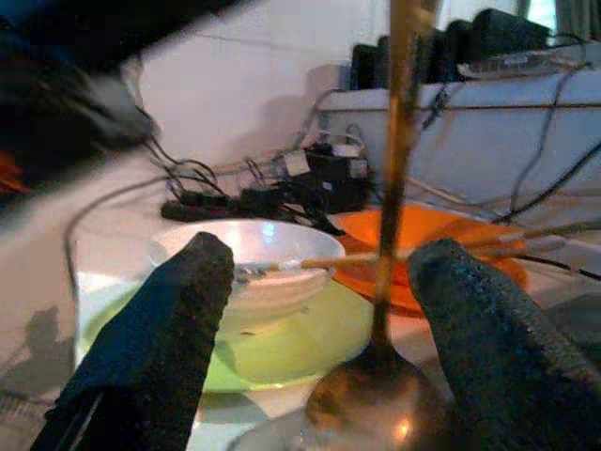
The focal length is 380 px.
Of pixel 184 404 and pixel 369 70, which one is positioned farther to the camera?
pixel 369 70

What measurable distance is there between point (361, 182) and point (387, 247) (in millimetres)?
618

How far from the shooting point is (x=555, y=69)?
42.2 centimetres

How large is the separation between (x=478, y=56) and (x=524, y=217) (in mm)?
262

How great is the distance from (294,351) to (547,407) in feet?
0.72

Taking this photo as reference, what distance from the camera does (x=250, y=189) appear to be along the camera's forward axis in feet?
1.85

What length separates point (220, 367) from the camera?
24.3 centimetres

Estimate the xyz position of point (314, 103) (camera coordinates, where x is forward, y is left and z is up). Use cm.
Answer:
(85.3, -3.0, 26.2)

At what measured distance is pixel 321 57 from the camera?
0.84 meters

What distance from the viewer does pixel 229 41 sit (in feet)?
2.42

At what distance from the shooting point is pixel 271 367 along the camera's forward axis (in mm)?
242

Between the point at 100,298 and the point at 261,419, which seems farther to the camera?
the point at 100,298

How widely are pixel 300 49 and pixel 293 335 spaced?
699 millimetres

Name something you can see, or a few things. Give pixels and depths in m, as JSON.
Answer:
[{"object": "long-handled brass spoon", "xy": [376, 395], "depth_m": 0.114}]

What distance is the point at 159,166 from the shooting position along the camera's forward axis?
73.1cm

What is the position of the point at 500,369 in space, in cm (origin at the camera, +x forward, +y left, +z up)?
(6.4, -3.4, -2.6)

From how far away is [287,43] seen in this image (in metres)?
0.80

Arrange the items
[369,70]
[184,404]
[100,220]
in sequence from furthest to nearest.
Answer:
1. [369,70]
2. [100,220]
3. [184,404]
